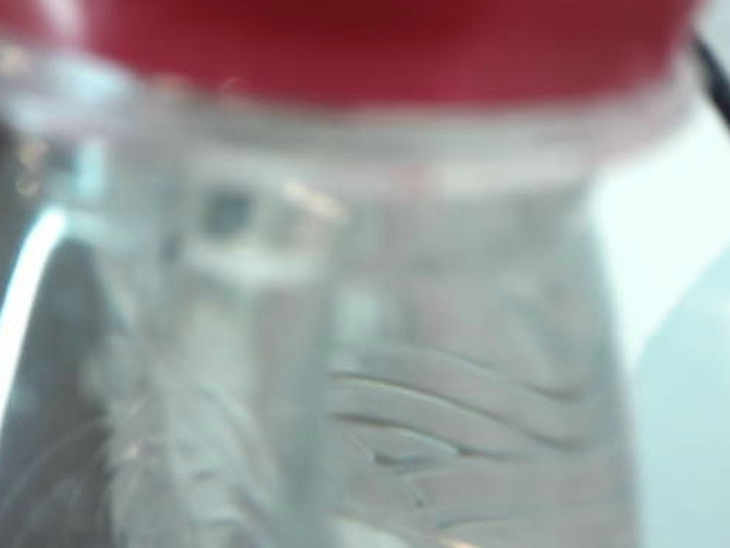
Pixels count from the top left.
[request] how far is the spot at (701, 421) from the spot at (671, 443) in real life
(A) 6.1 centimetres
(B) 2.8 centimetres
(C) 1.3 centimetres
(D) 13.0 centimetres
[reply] C
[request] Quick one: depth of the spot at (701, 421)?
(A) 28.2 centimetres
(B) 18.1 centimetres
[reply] B
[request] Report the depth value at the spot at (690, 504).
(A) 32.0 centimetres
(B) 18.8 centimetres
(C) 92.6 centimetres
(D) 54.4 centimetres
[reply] B
